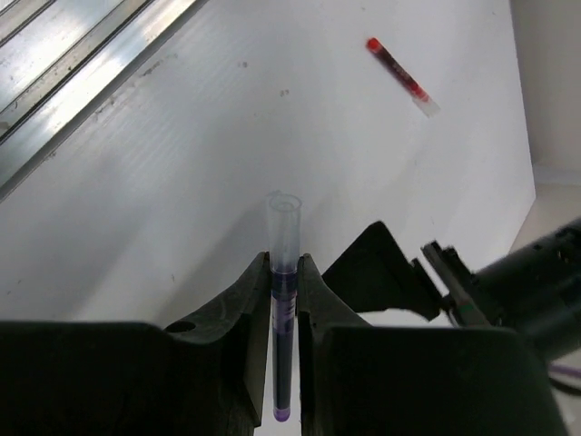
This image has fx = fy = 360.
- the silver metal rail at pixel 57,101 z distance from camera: 7.4in
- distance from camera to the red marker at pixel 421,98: 15.9in
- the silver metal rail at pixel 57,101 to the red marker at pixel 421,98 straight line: 13.9in
